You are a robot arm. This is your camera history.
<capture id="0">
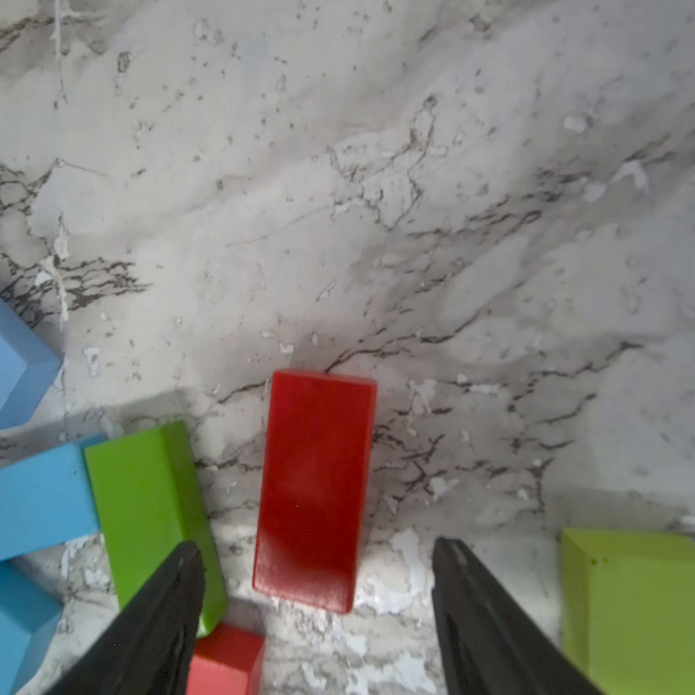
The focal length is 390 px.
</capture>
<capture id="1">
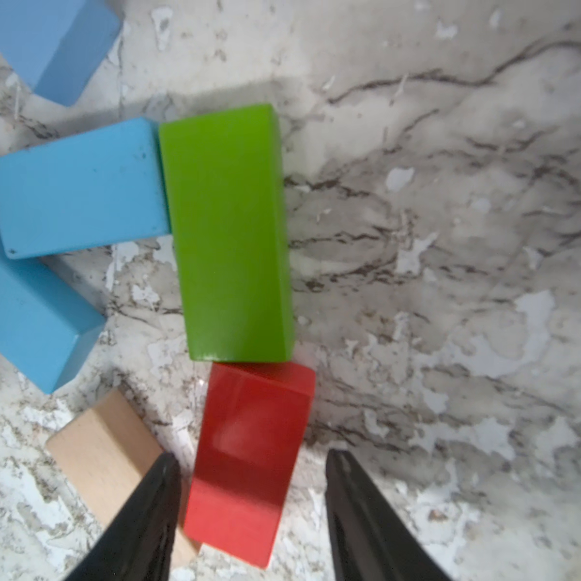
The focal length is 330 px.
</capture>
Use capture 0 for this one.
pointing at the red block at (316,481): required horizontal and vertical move Move 0.0 inches to the right and 0.3 inches up to align with the red block at (316,481).
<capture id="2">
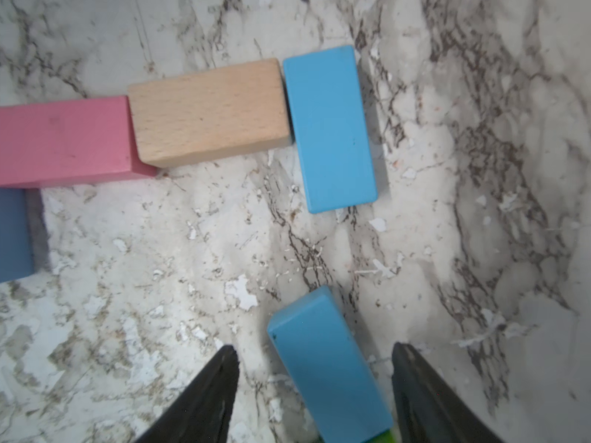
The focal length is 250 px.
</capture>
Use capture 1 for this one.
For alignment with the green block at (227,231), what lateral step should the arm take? Probably 0.2 inches to the left.
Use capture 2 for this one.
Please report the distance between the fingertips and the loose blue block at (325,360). My estimate: 0.3 inches.
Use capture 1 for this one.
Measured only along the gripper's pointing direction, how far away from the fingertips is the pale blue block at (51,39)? The pale blue block at (51,39) is 1.6 inches ahead.
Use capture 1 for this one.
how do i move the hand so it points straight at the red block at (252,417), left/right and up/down Slide 0.0 inches to the right and 0.7 inches up.
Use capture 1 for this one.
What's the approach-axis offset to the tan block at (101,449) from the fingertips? Roughly 0.5 inches ahead of the tips.
